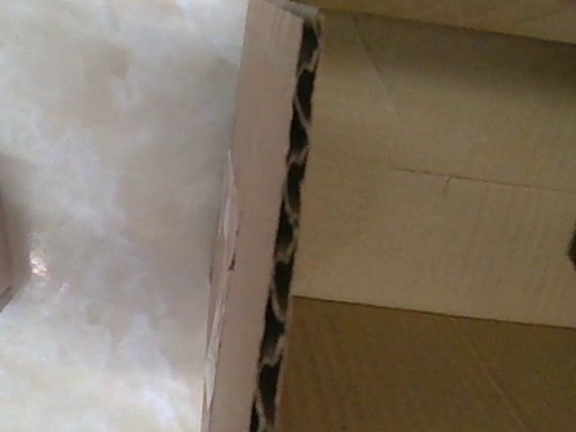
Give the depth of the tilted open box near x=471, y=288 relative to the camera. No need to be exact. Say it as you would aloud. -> thirty centimetres
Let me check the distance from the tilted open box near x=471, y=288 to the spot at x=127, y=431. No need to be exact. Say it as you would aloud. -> eighteen centimetres
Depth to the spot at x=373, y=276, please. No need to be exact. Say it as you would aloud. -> twenty-nine centimetres
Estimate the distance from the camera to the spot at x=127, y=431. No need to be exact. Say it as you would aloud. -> twenty-eight centimetres
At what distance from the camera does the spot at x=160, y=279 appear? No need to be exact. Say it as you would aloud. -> twenty-eight centimetres
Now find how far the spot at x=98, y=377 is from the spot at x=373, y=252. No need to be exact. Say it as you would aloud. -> fourteen centimetres
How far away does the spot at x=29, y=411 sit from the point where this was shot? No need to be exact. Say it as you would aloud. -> twenty-six centimetres
